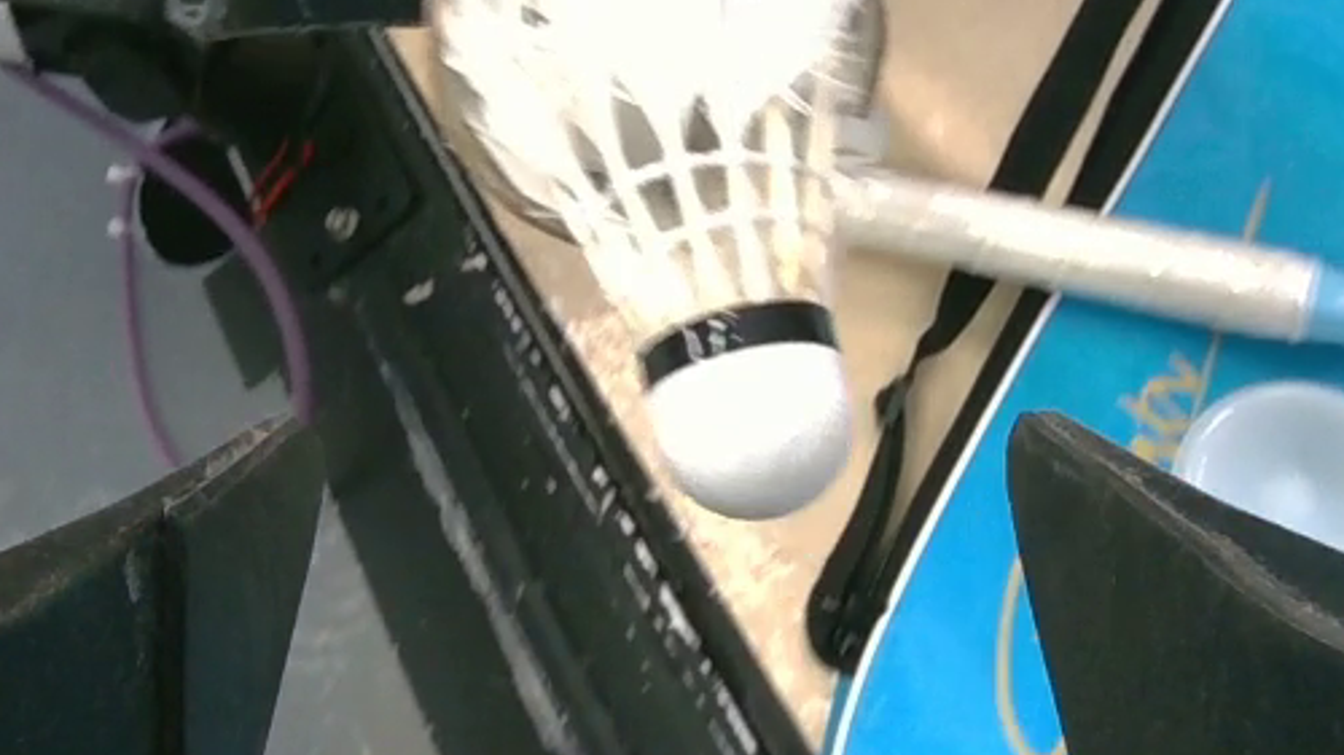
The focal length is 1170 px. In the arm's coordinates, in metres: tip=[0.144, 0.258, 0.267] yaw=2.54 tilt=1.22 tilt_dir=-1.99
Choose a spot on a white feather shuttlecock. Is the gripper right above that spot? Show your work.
White feather shuttlecock: at (649, 12)
Going straight down, the gripper lands at: (662, 433)
Gap right in the picture ≈ 0.006 m
Gap up in the picture ≈ 0.050 m
Picture right, in the arm's axes = (cos(yaw), sin(yaw)) = (cos(2.54), sin(2.54)) = (-0.824, 0.566)
Picture up, in the arm's axes = (-sin(yaw), cos(yaw)) = (-0.566, -0.824)
Move = gap right * picture right + gap up * picture up = 0.006 * (-0.824, 0.566) + 0.050 * (-0.566, -0.824) = (-0.033, -0.038) m
Goal = tip + move = (0.144, 0.258) + (-0.033, -0.038) = (0.111, 0.220) m
Length of the move = sqrt((-0.033)^2 + (-0.038)^2) = 0.050 m
Lined up (within 0.02 m)? 0.050 >= 0.02, so no
